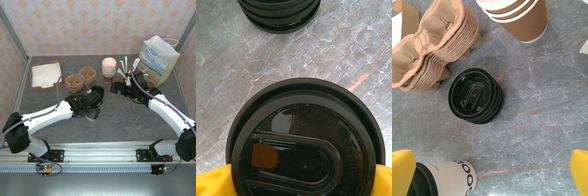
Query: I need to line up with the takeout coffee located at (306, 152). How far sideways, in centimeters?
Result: 0.1cm to the right.
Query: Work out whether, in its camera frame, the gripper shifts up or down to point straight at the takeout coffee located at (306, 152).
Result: Up.
